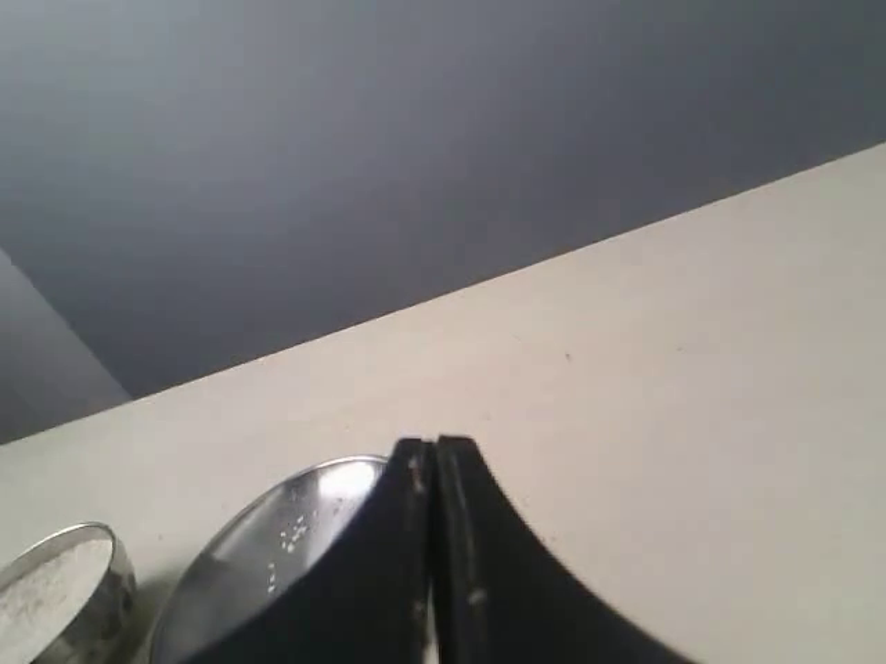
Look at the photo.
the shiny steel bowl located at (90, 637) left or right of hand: left
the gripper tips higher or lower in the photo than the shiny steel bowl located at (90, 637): higher
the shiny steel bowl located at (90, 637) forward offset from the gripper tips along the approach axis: 23 centimeters
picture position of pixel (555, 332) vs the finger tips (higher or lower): higher
